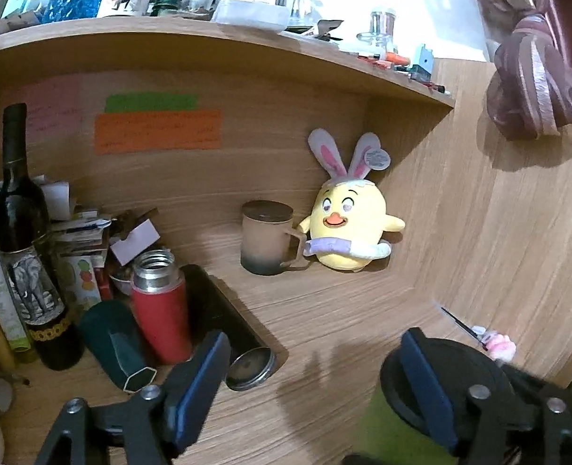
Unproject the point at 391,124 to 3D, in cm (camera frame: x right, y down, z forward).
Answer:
(20.8, -22.5, 53.5)

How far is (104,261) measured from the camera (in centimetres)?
33.3

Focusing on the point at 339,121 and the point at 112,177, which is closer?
the point at 112,177

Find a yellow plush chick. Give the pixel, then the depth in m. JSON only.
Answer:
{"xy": [348, 223], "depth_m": 0.509}

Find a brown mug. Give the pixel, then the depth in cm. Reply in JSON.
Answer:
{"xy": [268, 237], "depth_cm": 48.5}

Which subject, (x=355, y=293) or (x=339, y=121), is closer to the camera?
(x=355, y=293)

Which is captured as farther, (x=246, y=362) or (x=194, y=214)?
(x=194, y=214)

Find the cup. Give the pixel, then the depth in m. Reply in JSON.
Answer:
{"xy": [391, 454], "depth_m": 0.094}

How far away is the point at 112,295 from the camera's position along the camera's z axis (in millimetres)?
360

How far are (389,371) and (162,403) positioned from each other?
3.62 inches

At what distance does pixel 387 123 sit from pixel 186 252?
18.45 inches

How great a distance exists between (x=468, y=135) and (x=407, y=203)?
185 millimetres

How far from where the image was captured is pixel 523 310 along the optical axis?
0.331 meters

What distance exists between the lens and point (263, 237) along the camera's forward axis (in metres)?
0.485

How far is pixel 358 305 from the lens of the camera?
45.8cm

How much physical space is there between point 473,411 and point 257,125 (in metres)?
0.508

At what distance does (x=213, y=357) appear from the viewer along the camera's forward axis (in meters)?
0.093

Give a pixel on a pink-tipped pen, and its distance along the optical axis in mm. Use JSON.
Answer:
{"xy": [485, 336], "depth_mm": 368}

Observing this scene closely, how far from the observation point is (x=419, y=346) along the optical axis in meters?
0.091

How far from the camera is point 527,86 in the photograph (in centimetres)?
22.5

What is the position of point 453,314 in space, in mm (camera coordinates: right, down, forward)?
(304, 147, 450)

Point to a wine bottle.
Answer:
(28, 247)
